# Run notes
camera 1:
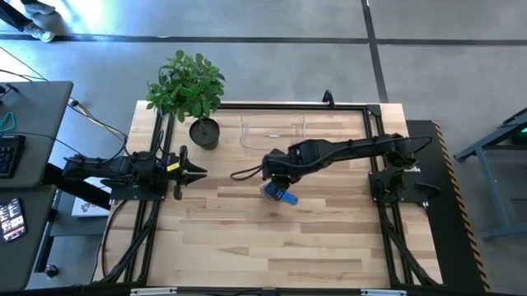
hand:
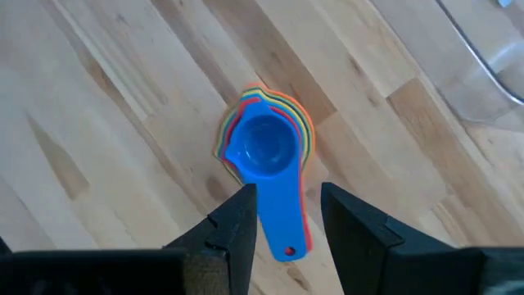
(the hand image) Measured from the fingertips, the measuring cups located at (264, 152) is 10.7 cm away.
